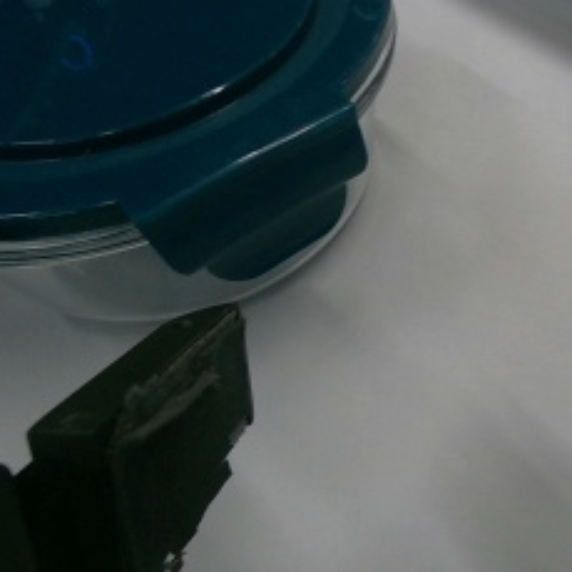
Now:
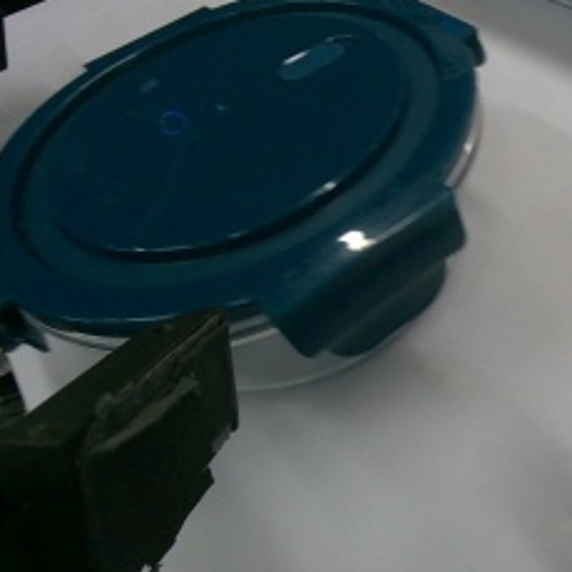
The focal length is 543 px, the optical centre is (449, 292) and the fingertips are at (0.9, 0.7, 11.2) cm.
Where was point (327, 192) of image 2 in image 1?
[214, 96]
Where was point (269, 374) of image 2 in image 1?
[146, 304]
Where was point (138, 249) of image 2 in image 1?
out of view
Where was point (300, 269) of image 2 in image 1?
[175, 173]
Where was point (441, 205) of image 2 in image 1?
[340, 118]
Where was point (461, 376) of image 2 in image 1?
[364, 318]
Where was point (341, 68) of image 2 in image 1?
out of view
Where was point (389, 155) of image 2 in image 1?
[288, 65]
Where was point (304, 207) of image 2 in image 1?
[188, 110]
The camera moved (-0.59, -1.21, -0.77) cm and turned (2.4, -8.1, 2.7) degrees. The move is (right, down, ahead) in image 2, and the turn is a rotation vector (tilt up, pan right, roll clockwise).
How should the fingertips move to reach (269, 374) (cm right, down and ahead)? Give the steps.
Match in image 1: (146, 304)
Lens distortion: small
Without the rotation = (146, 304) rotated by (-2.4, 8.1, -2.7) degrees = (241, 337)
Shift in y = 337 − 374 = -37 px
Pixels from centre = 337 − 292 = 45 px
Depth = (focal length × move down − pixels from centre × move ahead) / shift = (543 × (-1.21) − 45 × (-0.77)) / (-37) = (-657.03 − (-34.65)) / (-37) = -622.38 / (-37) = 16.8 cm
Right of the camera = (x − centre x) × depth / focal length = (269 − 449) × 16.8 / 543 = -5.6 cm
Down from the camera = (y − centre y) × depth / focal length = (374 − 292) × 16.8 / 543 = 2.5 cm
Offset = (right, down, depth) − fingertips = (-5.6, 2.5, 16.8) − (0.9, 0.7, 11.2) = (-6.5, 1.8, 5.6) cm
Between the fingers? no
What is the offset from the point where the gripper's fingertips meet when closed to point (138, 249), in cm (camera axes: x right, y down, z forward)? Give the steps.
Match in image 1: out of view, so can't triangulate
Depth by eye ≈ 13.0 cm
Right of the camera = (x − centre x) × depth / focal length = (138 − 449) × 13.0 / 543 = -7.4 cm
Down from the camera = (y − centre y) × depth / focal length = (249 − 292) × 13.0 / 543 = -1.0 cm
Offset = (right, down, depth) − fingertips = (-7.4, -1.0, 13.0) − (0.9, 0.7, 11.2) = (-8.3, -1.7, 1.8) cm
Between the fingers? no
